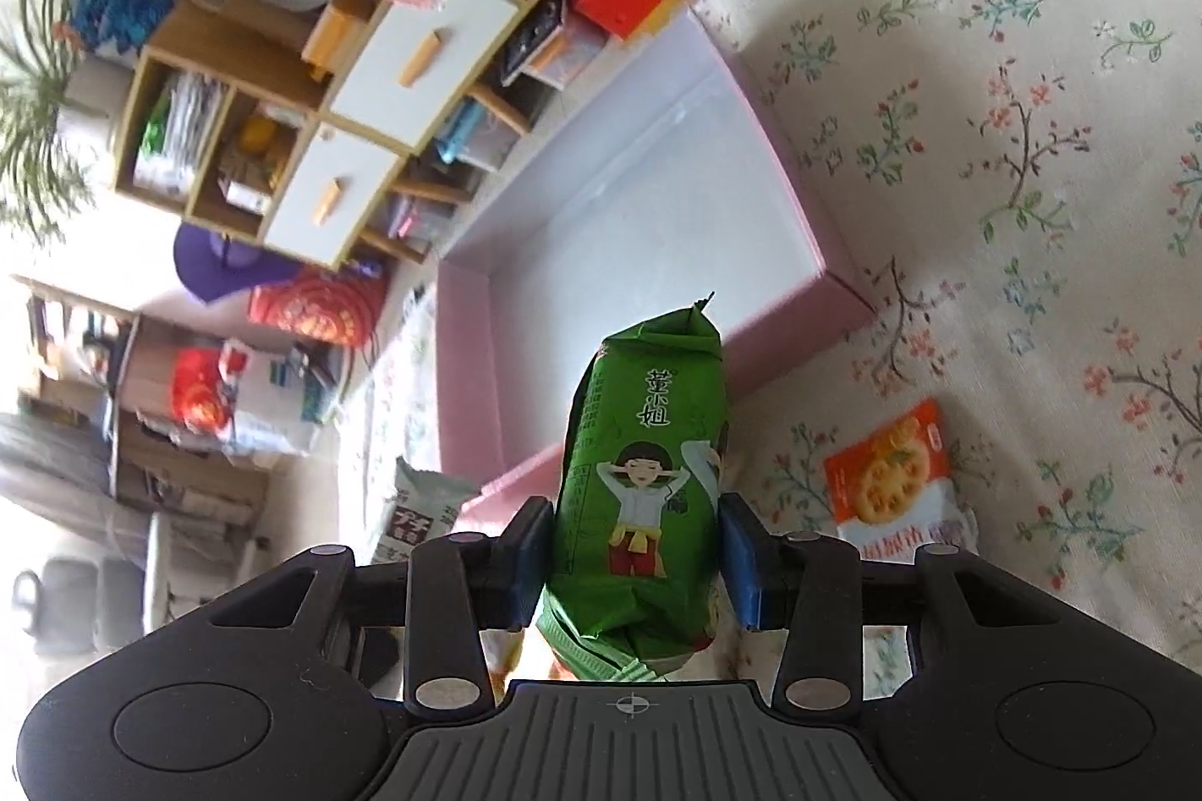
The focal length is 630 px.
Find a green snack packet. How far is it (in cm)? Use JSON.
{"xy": [635, 534], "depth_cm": 11.7}
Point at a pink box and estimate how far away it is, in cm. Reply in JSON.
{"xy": [664, 199], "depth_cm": 34.8}
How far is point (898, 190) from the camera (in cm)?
24.3
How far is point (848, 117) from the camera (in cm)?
27.0
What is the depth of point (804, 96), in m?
0.293
